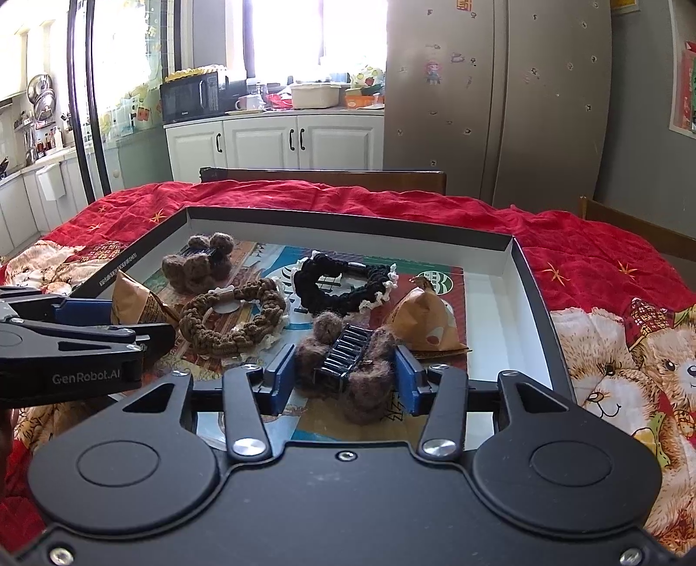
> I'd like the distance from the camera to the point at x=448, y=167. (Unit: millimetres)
It's 1132 millimetres away.
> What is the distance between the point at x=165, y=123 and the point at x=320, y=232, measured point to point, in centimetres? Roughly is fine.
My estimate is 197 centimetres.
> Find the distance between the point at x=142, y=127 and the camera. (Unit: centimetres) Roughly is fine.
It's about 161 centimetres away.
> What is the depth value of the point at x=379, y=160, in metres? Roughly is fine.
Looks like 1.52 metres.
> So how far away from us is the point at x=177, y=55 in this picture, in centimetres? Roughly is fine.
163 centimetres, roughly.
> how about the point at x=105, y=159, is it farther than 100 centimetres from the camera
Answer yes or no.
yes
